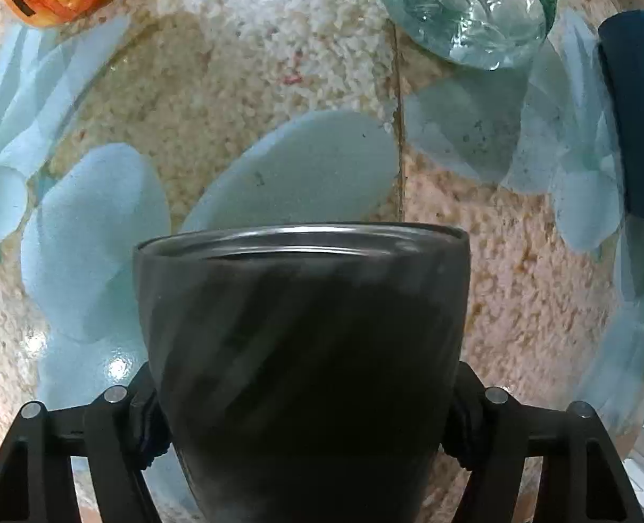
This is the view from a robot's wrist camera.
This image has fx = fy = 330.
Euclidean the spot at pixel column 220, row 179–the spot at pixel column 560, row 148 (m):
0.156
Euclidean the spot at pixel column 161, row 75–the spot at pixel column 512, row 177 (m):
0.151
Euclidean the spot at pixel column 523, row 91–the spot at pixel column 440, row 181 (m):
0.067
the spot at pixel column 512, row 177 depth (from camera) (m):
0.121
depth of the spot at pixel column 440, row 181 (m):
0.118
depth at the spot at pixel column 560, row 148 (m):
0.122
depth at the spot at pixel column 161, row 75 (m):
0.101
